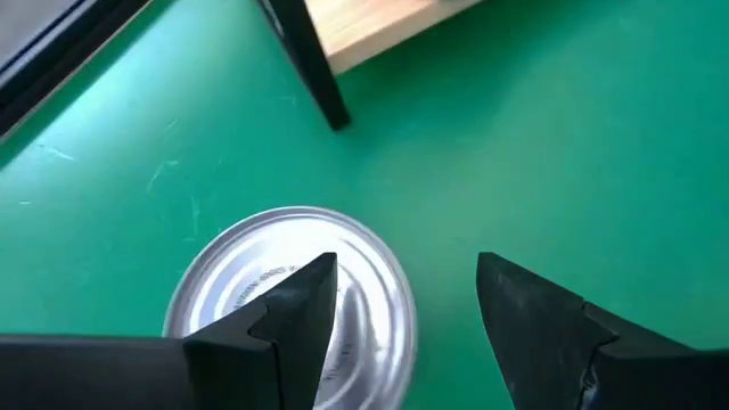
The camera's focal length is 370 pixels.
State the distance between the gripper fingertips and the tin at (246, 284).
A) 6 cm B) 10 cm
A) 6 cm
